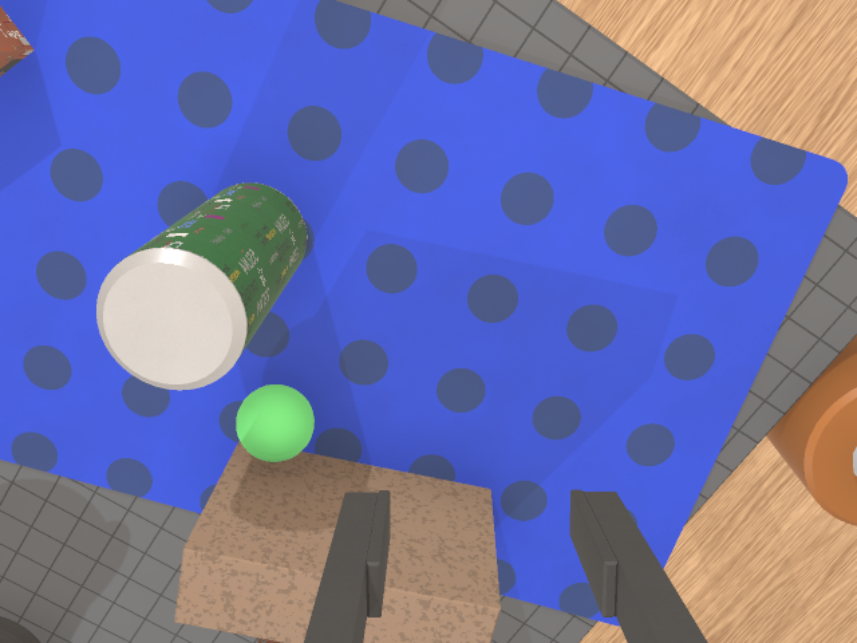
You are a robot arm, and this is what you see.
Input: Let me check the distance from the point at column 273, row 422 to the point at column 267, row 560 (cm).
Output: 7.1cm
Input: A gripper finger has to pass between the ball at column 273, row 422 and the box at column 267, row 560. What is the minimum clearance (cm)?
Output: 0.5cm
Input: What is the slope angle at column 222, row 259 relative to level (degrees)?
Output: 90 deg
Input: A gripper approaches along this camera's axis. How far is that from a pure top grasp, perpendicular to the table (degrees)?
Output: 20 deg
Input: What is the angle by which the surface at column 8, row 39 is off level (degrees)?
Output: 90 deg
